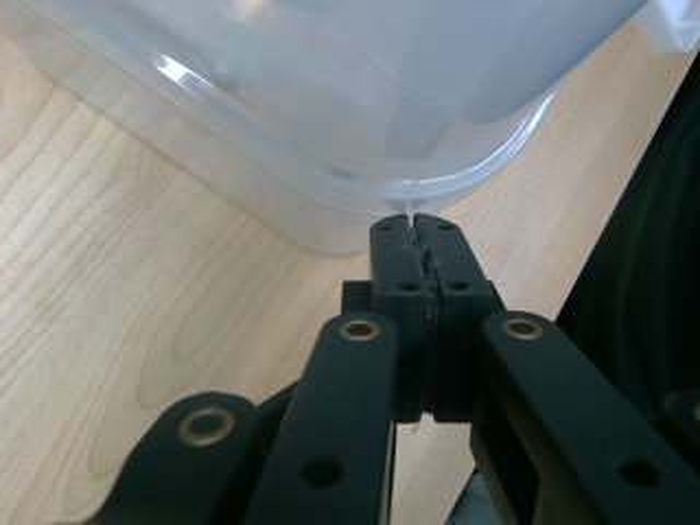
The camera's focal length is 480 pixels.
What depth would a depth sensor at the camera report for pixel [12, 86] in millimeters? A rough figure will do.
197
Is pixel [226, 237] nearer the camera than pixel [631, 165], or is it the reverse?
pixel [226, 237]
If I'm looking through this camera, how far away is pixel [386, 248] in millimeters? A rough figure will do.
105
What is the depth value of pixel [16, 182] in millimeters? A rough figure will do.
193
